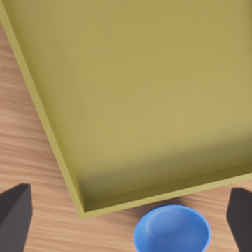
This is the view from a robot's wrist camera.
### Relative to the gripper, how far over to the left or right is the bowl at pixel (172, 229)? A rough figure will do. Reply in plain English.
Lining my fingers up with the bowl takes a sideways move of 0.08 m right.

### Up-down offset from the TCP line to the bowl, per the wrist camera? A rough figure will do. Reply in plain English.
From the hand camera's perspective, the bowl is offset from the gripper centerline by 0.21 m down.

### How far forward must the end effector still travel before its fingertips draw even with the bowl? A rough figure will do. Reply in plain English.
The approach-axis offset between the TCP and the bowl is 0.22 m.

